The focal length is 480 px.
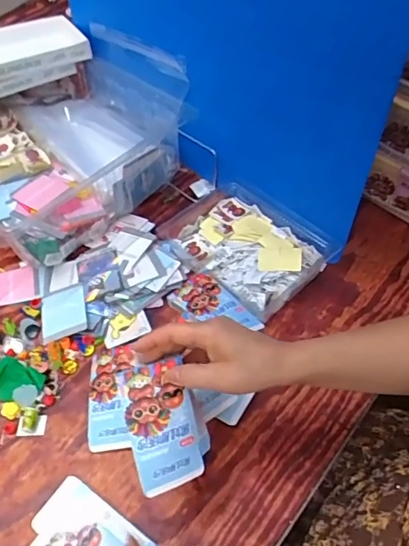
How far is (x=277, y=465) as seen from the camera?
54.3cm

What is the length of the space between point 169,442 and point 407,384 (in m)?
0.233

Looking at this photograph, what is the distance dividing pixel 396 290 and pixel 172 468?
0.403 m

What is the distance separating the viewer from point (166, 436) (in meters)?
0.459

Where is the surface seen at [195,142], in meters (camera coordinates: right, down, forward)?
(-0.015, -0.213, 0.790)

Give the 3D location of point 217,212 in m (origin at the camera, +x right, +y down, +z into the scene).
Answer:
(0.019, -0.093, 0.738)

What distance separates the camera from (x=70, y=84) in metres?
0.951

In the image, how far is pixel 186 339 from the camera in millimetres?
440

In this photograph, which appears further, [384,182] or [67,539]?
[384,182]

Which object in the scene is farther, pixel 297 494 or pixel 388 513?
pixel 297 494

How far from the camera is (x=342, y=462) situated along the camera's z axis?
1.852ft

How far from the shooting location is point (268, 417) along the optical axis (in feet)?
1.891

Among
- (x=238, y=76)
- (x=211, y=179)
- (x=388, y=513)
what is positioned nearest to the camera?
(x=388, y=513)

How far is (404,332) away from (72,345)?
416 mm

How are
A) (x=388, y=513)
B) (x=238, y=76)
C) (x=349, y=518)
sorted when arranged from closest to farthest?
(x=388, y=513), (x=349, y=518), (x=238, y=76)

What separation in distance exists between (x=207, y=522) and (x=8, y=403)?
27.9cm

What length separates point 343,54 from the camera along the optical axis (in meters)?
0.463

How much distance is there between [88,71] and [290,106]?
491 mm

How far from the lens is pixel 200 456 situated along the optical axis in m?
0.474

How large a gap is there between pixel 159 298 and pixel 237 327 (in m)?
0.254

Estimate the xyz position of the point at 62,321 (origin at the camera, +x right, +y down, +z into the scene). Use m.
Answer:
(-0.196, 0.067, 0.661)

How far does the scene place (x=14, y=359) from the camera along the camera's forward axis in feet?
2.008

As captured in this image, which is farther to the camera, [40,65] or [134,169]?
[40,65]
